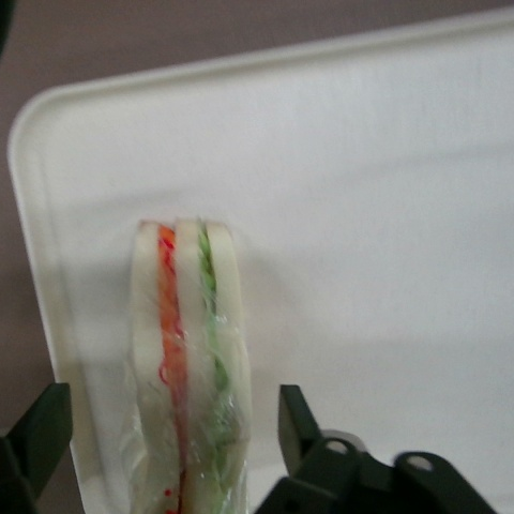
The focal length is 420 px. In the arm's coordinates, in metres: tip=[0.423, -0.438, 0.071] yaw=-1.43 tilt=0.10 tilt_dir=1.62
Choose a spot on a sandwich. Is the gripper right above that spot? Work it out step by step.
Sandwich: pixel (183, 322)
Where the gripper would land: (179, 389)
Gap right in the picture ≈ 0.002 m
Gap up in the picture ≈ 0.026 m
Picture right, in the arm's axes = (cos(yaw), sin(yaw)) = (cos(-1.43), sin(-1.43)) = (0.140, -0.990)
Picture up, in the arm's axes = (-sin(yaw), cos(yaw)) = (0.990, 0.140)
Move = gap right * picture right + gap up * picture up = 0.002 * (0.140, -0.990) + 0.026 * (0.990, 0.140) = (0.026, 0.002) m
New position = tip + move = (0.423, -0.438) + (0.026, 0.002) = (0.449, -0.436) m
Distance to move = sqrt(0.026^2 + 0.002^2) = 0.026 m
Lined up (within 0.02 m)? 0.026 >= 0.02, so no
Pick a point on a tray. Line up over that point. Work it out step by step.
Tray: pixel (376, 214)
Where the gripper would land: (179, 389)
Gap right in the picture ≈ 0.092 m
Gap up in the picture ≈ 0.067 m
Picture right, in the arm's axes = (cos(yaw), sin(yaw)) = (cos(-1.43), sin(-1.43)) = (0.140, -0.990)
Picture up, in the arm's axes = (-sin(yaw), cos(yaw)) = (0.990, 0.140)
Move = gap right * picture right + gap up * picture up = 0.092 * (0.140, -0.990) + 0.067 * (0.990, 0.140) = (0.079, -0.082) m
New position = tip + move = (0.423, -0.438) + (0.079, -0.082) = (0.502, -0.520) m
Distance to move = sqrt(0.079^2 + (-0.082)^2) = 0.114 m
Lined up before moving (within 0.02 m)? 0.114 >= 0.02, so no
